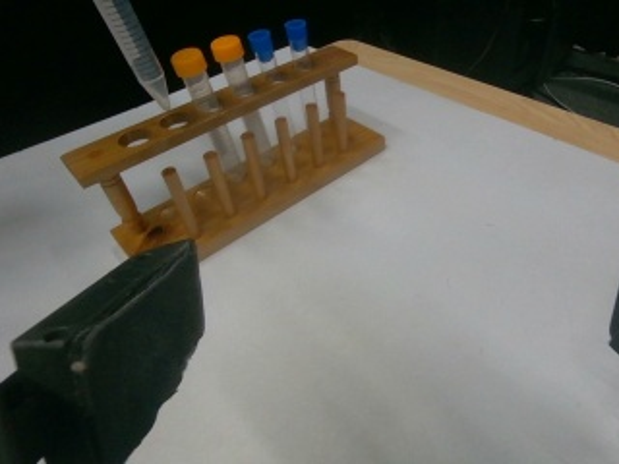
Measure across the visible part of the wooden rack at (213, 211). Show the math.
Physical size: about 19.3 cm
Opposite edges: (118, 212), (347, 118)
Size in the image = sqrt((347 - 118)^2 + (212 - 118)^2) = 248 px
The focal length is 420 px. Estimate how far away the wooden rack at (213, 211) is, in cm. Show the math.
Depth = focal length * physical size / size in the image = 420 * 19.3 / 248 = 32.7 cm
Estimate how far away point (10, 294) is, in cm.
30.0
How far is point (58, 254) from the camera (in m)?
0.329
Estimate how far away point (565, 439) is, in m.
0.217
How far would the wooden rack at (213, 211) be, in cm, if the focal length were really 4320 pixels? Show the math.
Depth = focal length * physical size / size in the image = 4320 * 19.3 / 248 = 336.2 cm
